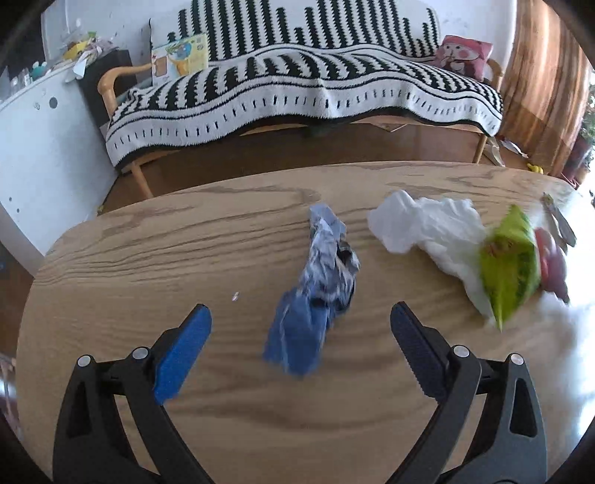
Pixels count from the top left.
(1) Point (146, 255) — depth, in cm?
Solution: Approximately 17.2 cm.
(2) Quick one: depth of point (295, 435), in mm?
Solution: Estimated at 93 mm.
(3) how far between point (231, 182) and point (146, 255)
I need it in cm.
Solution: 11.1 cm
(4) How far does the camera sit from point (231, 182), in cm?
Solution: 22.1 cm.
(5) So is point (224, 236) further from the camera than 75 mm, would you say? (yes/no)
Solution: yes
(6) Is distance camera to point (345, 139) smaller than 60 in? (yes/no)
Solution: yes
